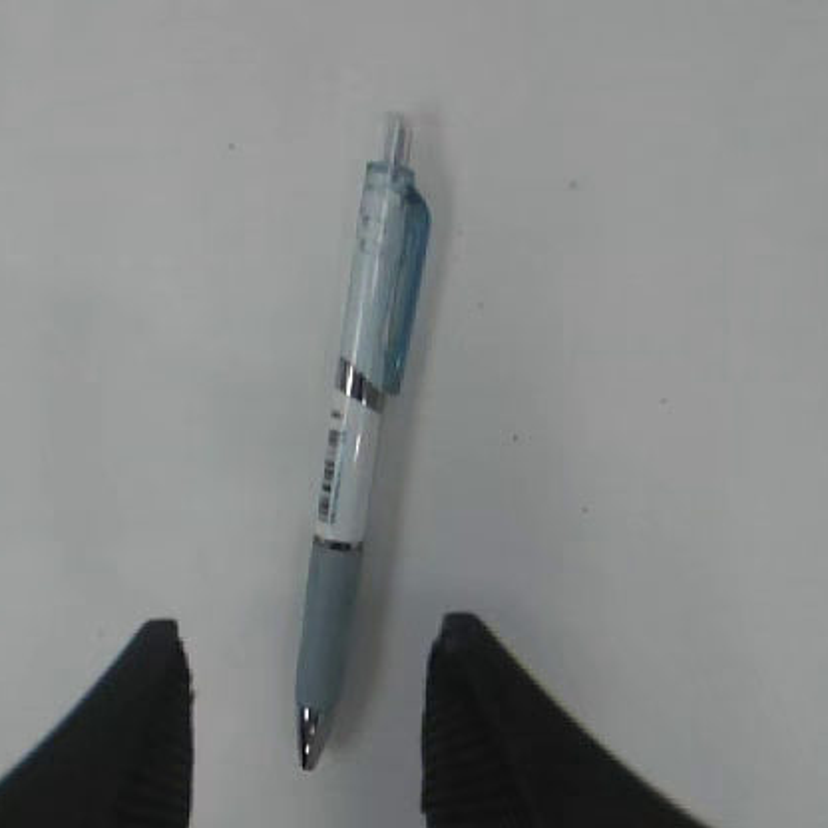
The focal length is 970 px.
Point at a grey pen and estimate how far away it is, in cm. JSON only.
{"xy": [391, 247], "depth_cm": 21.3}
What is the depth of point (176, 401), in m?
0.232
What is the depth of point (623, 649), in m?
0.226
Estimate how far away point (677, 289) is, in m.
0.216
